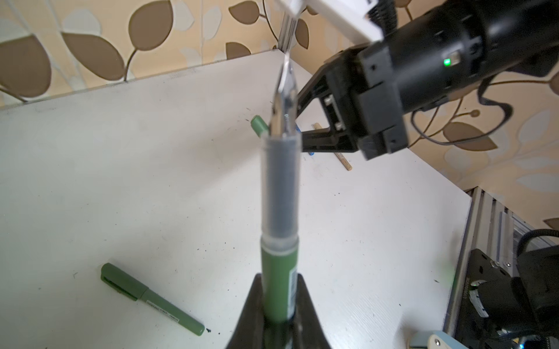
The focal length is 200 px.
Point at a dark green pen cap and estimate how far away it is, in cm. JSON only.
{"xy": [115, 278], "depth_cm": 22.6}
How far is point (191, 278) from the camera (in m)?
0.252
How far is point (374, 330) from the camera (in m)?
0.270
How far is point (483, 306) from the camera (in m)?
0.306
